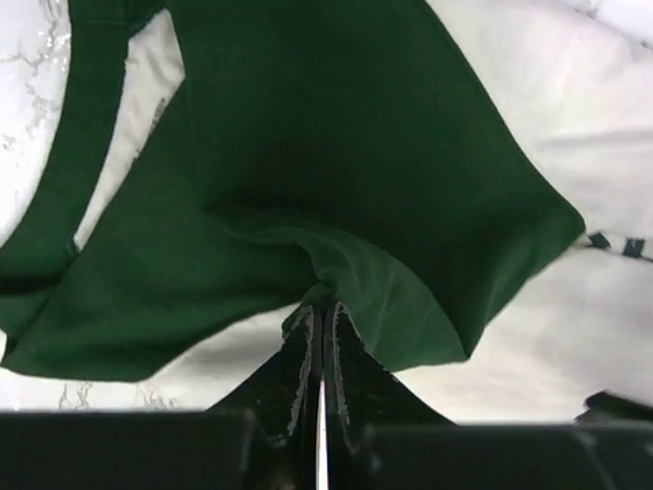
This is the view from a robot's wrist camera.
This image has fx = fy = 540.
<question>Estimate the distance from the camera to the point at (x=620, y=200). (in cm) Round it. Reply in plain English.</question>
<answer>Looks like 32 cm.</answer>
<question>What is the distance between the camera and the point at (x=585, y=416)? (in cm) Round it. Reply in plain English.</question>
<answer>30 cm.</answer>
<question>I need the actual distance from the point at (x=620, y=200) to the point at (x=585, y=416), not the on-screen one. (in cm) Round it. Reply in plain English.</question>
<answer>It's about 13 cm.</answer>
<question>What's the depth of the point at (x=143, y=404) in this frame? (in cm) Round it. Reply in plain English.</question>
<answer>I'd estimate 30 cm.</answer>
